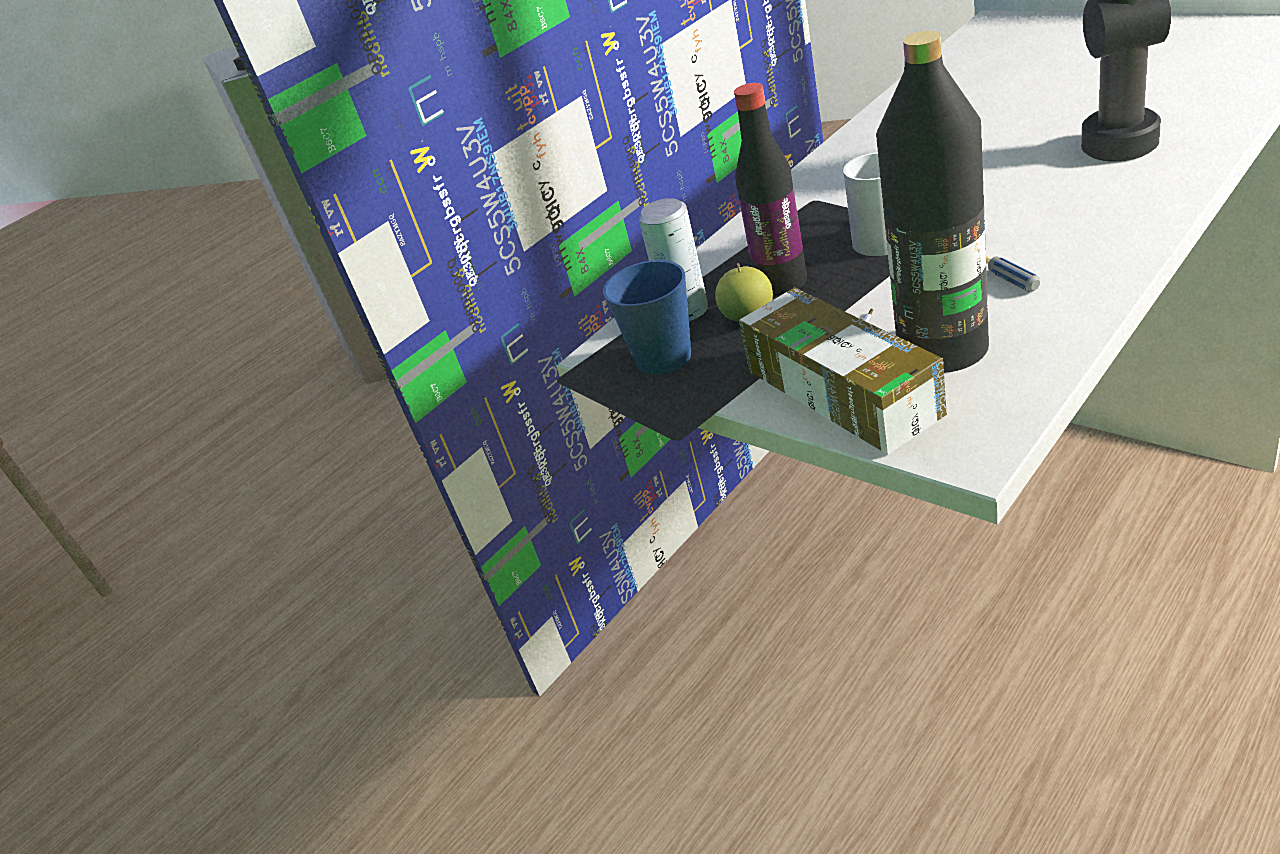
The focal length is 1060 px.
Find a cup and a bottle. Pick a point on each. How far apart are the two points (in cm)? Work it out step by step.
Cup: pixel (654, 320), depth ≈ 107.5 cm
Bottle: pixel (934, 209), depth ≈ 91.6 cm
Difference in the image plane ≈ 25.3 cm
Depth difference = 107.5 - 91.6 = 15.9 cm
Straight-line distance = √(difference in the image plane² + depth difference²) = √(25.3² + 15.9²) = 29.9 cm
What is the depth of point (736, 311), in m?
1.139
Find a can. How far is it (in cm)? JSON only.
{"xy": [674, 247], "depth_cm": 113.3}
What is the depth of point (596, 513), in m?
1.882
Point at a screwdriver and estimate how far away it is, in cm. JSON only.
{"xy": [1013, 273], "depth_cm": 109.7}
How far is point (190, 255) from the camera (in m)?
3.896
